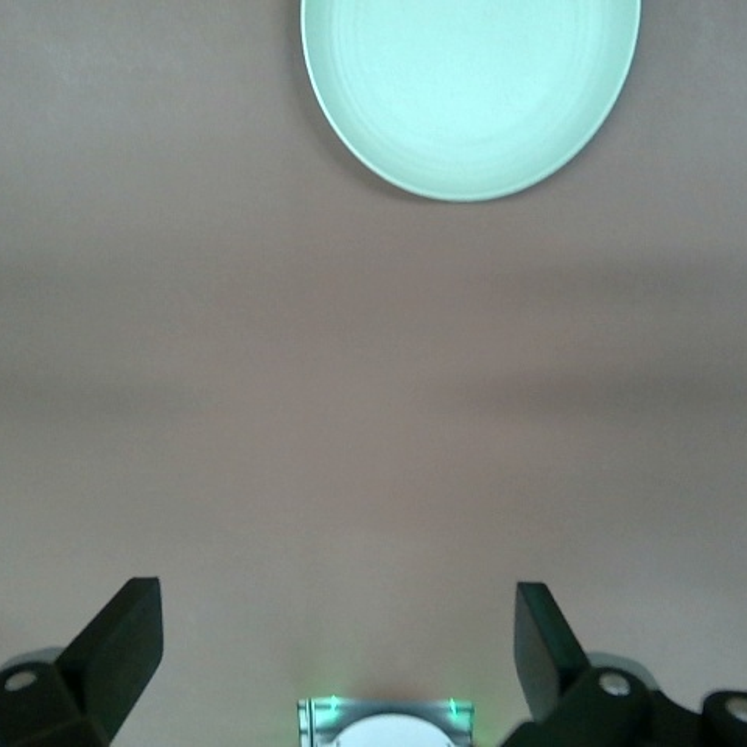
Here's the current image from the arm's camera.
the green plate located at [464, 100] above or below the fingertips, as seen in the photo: Above
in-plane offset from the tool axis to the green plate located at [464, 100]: Right: 7 cm, up: 23 cm
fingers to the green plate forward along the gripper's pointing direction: 29 cm
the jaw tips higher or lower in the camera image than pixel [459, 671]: Higher
